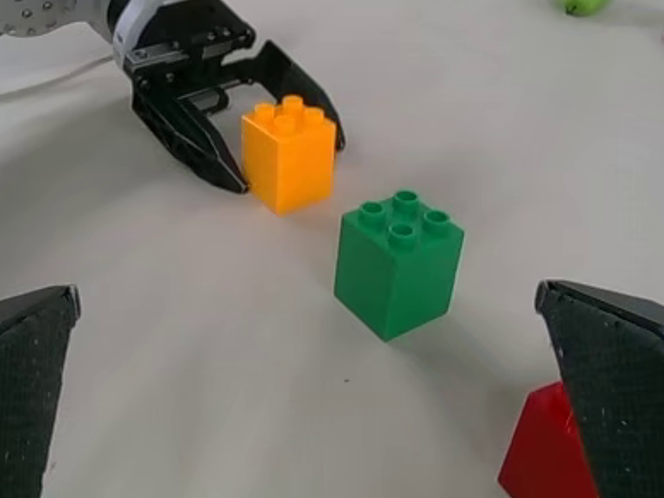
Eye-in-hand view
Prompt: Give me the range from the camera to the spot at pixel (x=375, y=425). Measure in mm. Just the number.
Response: 218

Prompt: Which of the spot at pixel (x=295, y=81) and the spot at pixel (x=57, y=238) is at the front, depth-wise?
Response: spot at pixel (x=57, y=238)

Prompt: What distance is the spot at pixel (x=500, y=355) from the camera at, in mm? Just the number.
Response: 248

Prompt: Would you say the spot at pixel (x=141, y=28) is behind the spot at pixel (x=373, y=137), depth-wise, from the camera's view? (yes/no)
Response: no

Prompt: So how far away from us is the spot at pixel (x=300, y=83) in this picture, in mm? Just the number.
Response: 368

